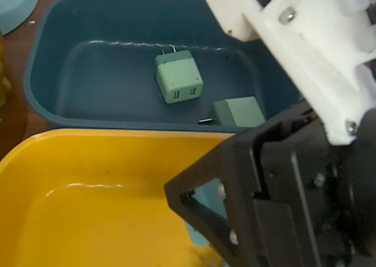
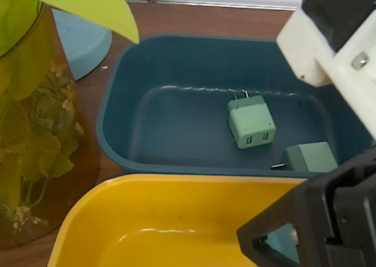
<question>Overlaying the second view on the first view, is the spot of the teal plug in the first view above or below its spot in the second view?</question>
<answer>above</answer>
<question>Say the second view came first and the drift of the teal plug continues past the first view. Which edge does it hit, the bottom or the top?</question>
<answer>the top</answer>
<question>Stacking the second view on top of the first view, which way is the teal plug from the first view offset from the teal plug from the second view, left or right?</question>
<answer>left</answer>
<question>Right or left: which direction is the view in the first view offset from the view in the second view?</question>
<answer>right</answer>
